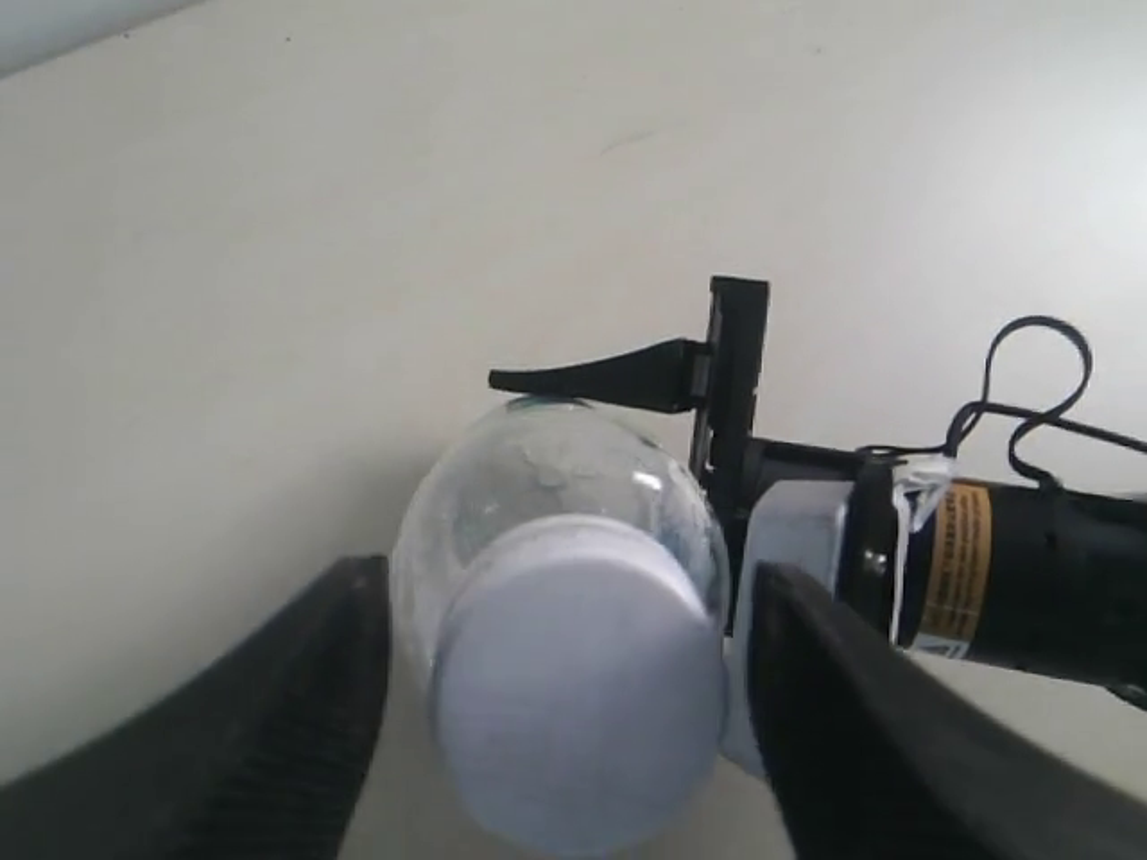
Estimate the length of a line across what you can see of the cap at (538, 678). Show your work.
True size ≈ 3.4 cm
Edges: (436, 660), (722, 712)
Size in the image = √((722 − 436)² + (712 − 660)²) = 291 px
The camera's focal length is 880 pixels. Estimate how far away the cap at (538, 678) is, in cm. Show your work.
Depth = focal length × true size ÷ size in the image = 880 × 3.4 ÷ 291 = 10.3 cm
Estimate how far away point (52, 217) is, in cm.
33.8
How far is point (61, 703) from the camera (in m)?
0.293
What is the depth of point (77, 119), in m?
0.352
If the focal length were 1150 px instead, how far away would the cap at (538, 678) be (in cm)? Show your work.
Depth = focal length × true size ÷ size in the image = 1150 × 3.4 ÷ 291 = 13.4 cm
